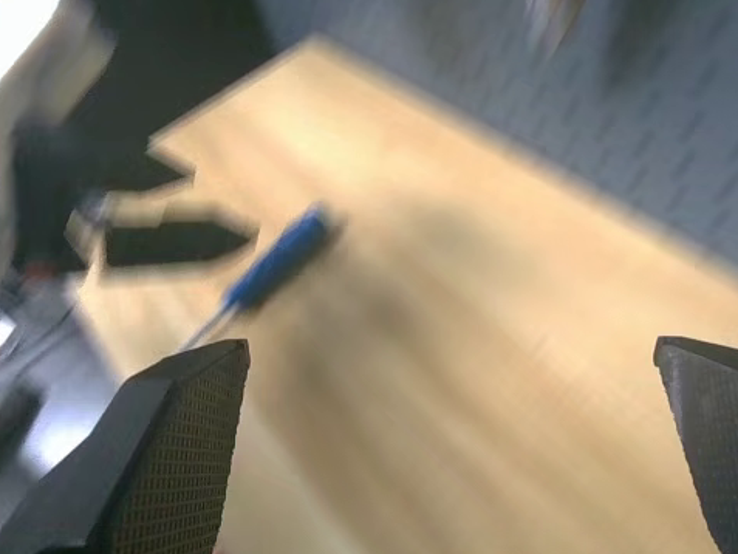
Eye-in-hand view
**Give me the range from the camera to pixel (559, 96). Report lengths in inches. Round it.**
14 in

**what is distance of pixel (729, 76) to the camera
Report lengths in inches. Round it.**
10 in

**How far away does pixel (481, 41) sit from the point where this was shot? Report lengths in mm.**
372 mm

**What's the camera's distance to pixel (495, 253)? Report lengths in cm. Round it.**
37 cm

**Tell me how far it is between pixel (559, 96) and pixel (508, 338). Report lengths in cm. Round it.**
14 cm

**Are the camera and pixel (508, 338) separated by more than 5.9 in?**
yes

